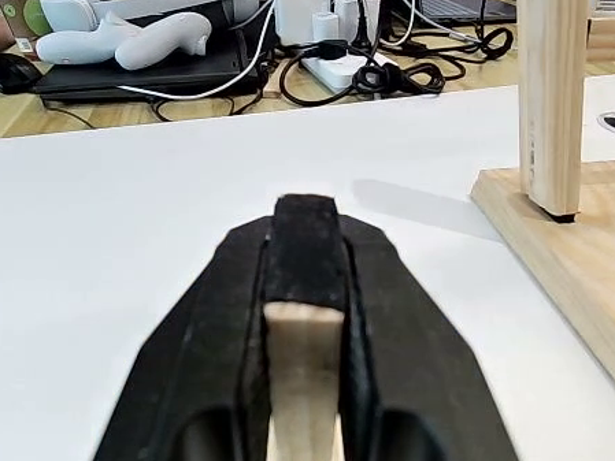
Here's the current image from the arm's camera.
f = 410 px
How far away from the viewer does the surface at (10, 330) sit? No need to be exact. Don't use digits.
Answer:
two hundred thirty-three millimetres
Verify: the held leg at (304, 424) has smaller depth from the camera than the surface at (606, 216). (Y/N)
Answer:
Y
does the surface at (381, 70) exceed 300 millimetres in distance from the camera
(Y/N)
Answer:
Y
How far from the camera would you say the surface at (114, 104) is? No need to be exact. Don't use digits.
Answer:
four hundred eighty-eight millimetres
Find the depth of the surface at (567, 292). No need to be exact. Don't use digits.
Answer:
two hundred thirty-one millimetres
